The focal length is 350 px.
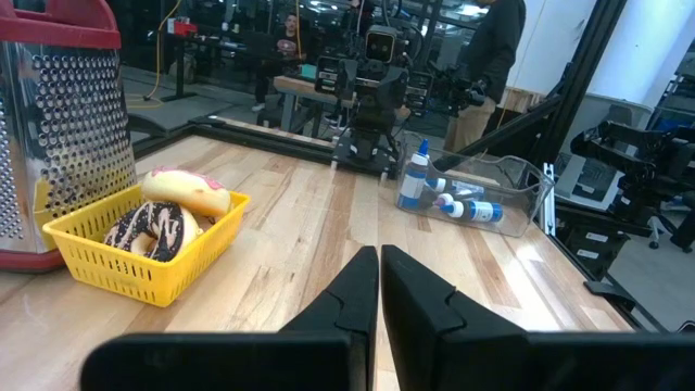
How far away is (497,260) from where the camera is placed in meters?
0.521

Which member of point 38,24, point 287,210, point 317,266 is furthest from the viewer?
point 287,210

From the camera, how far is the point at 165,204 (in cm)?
32.7

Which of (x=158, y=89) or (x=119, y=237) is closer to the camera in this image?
(x=119, y=237)

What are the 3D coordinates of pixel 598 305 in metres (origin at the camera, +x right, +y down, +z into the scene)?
(0.329, 0.141, 0.460)

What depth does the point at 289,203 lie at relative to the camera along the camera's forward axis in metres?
0.551

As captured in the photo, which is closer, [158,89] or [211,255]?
[211,255]

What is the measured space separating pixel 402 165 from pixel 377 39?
217mm

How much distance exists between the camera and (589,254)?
2.546 feet

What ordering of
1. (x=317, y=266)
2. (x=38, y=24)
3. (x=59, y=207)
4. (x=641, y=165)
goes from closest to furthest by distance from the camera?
1. (x=38, y=24)
2. (x=59, y=207)
3. (x=317, y=266)
4. (x=641, y=165)

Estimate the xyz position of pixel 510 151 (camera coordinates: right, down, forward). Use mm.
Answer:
(334, -99, 727)

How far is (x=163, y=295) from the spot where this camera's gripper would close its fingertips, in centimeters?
25.7

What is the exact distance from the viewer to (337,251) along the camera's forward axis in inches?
17.74

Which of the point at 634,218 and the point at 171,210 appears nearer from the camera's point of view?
the point at 171,210

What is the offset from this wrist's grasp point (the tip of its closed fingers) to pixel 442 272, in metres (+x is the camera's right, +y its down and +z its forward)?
(0.111, 0.076, 0.350)

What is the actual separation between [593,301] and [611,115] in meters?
2.345

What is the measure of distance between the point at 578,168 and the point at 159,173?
2689 mm

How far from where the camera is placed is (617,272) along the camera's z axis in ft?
8.574

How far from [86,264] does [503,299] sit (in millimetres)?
439

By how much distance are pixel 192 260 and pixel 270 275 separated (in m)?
0.089

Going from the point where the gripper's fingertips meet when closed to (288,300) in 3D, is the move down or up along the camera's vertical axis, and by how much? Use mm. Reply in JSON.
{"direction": "down", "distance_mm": 81}

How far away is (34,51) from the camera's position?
10.33 inches

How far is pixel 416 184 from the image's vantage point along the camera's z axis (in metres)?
0.603

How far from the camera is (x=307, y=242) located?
1.494ft

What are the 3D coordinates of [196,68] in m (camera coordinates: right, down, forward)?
(-2.028, -1.716, 4.607)

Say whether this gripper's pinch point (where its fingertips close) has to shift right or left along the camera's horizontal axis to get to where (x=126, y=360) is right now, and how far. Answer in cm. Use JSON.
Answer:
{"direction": "left", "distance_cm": 3.3}

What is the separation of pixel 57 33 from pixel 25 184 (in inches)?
4.82
